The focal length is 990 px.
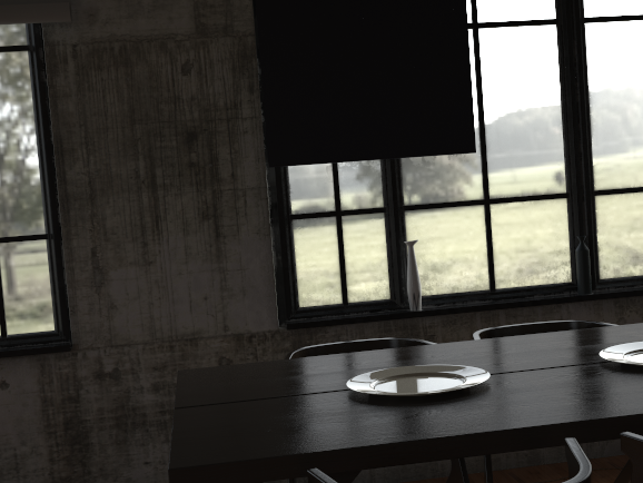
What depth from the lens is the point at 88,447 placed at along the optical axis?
5.51m

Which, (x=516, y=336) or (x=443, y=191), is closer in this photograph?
(x=516, y=336)

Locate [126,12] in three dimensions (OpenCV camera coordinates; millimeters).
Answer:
(-1063, -1246, 5439)

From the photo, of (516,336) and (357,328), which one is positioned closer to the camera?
(516,336)

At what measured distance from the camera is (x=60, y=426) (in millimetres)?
5489

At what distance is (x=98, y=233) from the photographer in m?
5.47

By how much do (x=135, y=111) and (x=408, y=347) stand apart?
83.3 inches

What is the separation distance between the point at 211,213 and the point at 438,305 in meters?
1.43

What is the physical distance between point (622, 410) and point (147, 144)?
3302 millimetres

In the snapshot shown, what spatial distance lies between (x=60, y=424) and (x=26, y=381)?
1.00 feet

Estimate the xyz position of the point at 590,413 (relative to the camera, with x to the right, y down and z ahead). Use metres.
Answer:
(0.82, 0.52, 2.98)

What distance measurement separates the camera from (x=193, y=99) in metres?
5.50

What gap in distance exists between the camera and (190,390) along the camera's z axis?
152 inches

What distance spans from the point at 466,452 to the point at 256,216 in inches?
115

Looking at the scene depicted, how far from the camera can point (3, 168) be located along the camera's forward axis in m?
5.49

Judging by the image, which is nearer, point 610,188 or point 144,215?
point 144,215

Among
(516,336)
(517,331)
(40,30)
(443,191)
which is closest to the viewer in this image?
(516,336)

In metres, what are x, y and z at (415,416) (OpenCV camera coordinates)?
(0.30, 0.56, 3.12)

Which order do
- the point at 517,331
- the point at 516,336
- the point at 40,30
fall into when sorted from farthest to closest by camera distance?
the point at 40,30 → the point at 517,331 → the point at 516,336

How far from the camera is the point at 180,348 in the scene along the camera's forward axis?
5.55m

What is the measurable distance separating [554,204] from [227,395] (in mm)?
2924

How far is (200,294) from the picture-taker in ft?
18.2

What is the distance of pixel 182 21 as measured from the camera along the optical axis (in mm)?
5481
